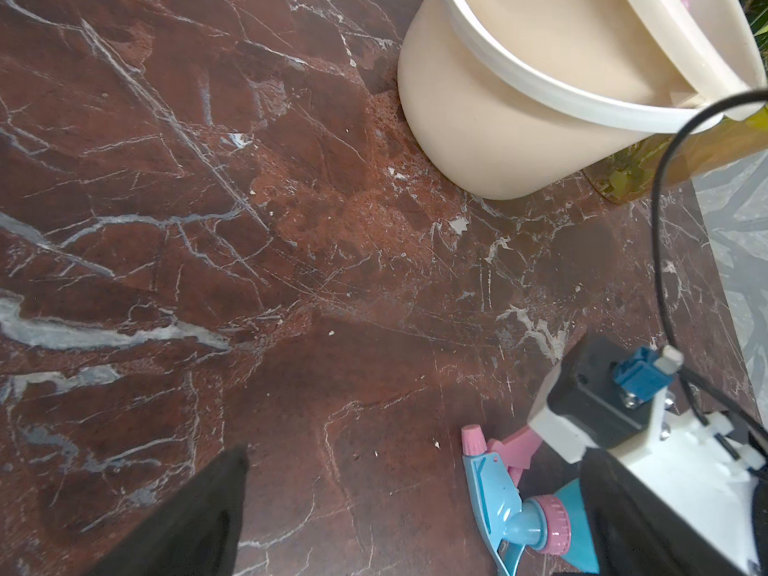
What's the gripper-frame vertical offset between the gripper's line and the bucket at (561, 58) (mm)? Roughly is fine.
Answer: up 88
Please say whether the bucket at (561, 58) lies to the right of the robot's hand. (yes/no)
Answer: Yes
Forward distance along the gripper's axis, fingertips to the bucket at (561, 58) (mm)? Roughly is fine. Number only.
Answer: 157
